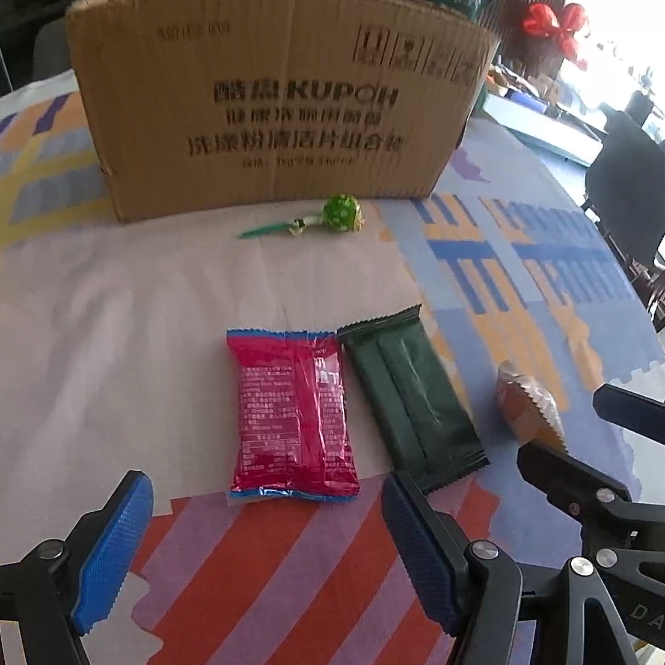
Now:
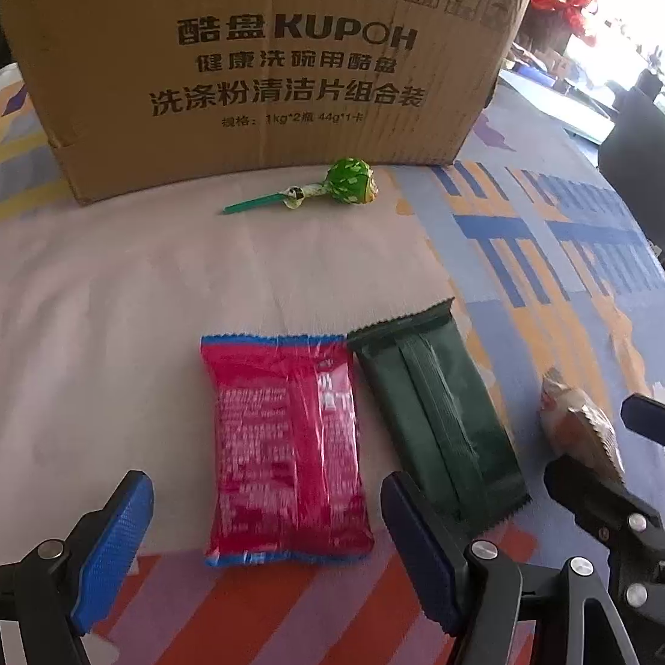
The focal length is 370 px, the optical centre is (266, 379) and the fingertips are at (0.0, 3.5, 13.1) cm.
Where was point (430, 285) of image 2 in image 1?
[404, 296]
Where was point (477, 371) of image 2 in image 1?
[440, 361]
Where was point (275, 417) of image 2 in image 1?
[284, 387]
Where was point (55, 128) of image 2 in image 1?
[108, 158]
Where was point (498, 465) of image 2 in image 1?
[458, 431]
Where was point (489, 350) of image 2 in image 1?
[452, 347]
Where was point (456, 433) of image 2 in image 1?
[422, 406]
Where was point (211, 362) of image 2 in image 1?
[235, 348]
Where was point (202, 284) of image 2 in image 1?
[225, 292]
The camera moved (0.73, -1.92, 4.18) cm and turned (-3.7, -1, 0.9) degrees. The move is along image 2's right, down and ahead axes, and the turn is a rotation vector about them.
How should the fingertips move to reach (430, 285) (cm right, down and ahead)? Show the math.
Same point in image 1: (404, 296)
Lens distortion: too large to triangulate
Depth ≈ 15.7 cm
Right of the camera ≈ 7.7 cm
Down from the camera ≈ -4.4 cm
From the fingertips = (right, down, depth) - fingertips = (7.7, -4.4, 15.7) - (0.0, 3.5, 13.1) = (7.7, -7.9, 2.6) cm
Between the fingers? no
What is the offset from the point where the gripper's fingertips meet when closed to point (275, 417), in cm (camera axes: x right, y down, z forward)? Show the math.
Same point in image 1: (284, 387)
Lens distortion: small
Corrected for the turn = (284, 387) rotated by (3.7, 1, -0.9) degrees = (290, 363)
Disparity in y = 363 - 417 = -54 px
Pixels from centre = 363 - 379 = -16 px
Depth = (focal length × move down - pixels from centre × move ahead) / disparity = (370 × (-1.92) - (-16) × 4.18) / (-54) = (-710.4 - (-66.88)) / (-54) = -643.52 / (-54) = 11.9 cm
Right of the camera = (x - centre x) × depth / focal length = (275 - 266) × 11.9 / 370 = 0.3 cm
Down from the camera = (y - centre y) × depth / focal length = (417 - 379) × 11.9 / 370 = 1.2 cm
From the fingertips = (right, down, depth) - fingertips = (0.3, 1.2, 11.9) - (0.0, 3.5, 13.1) = (0.3, -2.3, -1.2) cm
Between the fingers? no
